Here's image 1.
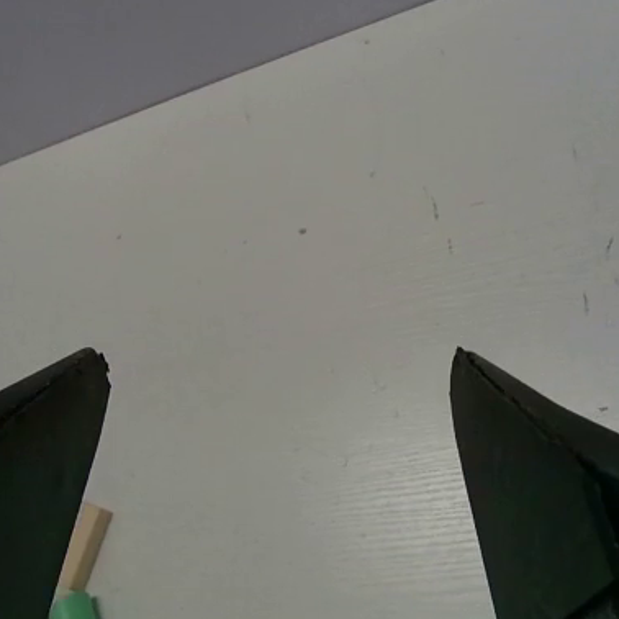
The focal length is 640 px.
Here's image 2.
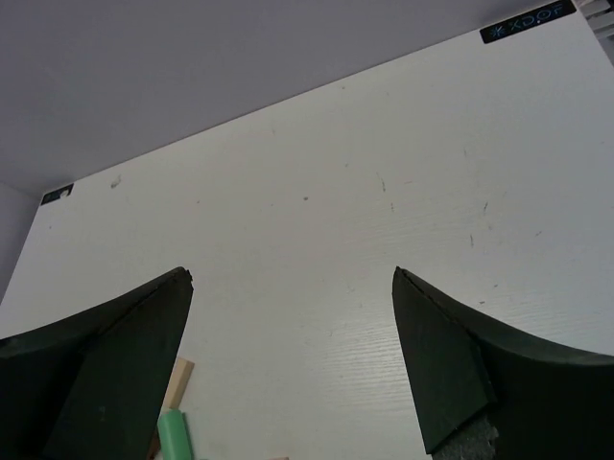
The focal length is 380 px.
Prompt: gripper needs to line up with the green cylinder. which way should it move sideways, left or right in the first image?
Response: left

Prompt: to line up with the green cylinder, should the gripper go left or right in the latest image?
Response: left

